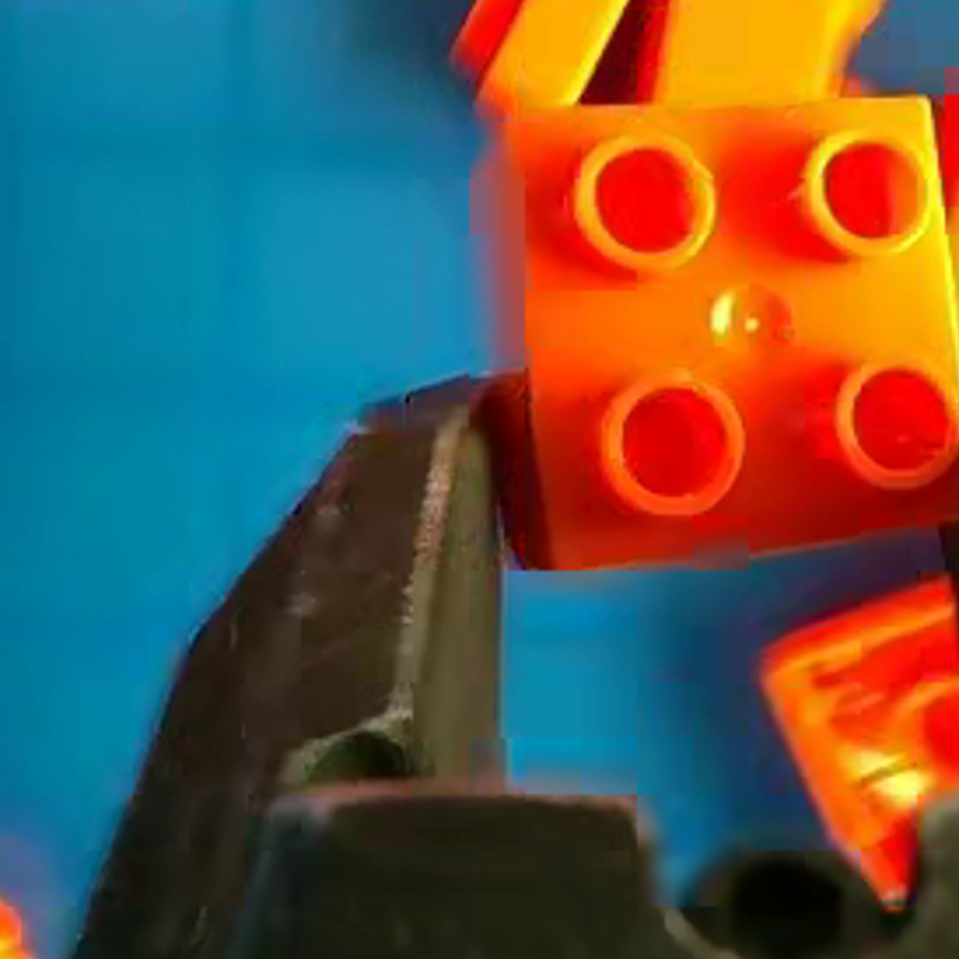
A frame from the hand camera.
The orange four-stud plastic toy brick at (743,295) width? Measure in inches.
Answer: 1.2 inches wide.
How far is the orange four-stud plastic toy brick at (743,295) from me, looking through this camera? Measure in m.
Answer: 0.100 meters or so.
